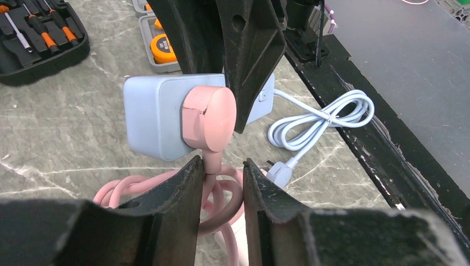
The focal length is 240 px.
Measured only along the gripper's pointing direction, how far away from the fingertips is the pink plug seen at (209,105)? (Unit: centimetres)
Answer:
0.6 centimetres.
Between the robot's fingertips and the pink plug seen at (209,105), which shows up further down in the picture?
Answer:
The robot's fingertips.
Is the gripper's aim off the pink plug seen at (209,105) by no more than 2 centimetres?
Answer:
No.
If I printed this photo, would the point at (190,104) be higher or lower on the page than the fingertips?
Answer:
Higher.
